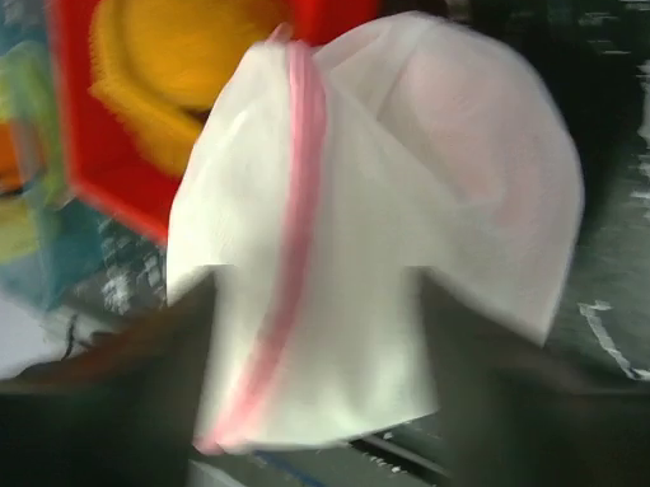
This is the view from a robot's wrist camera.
[INFO] the bag @ <419, 192> lateral displacement: 32 mm to the right
[INFO] depth reading for the bag @ <419, 192>: 154 mm
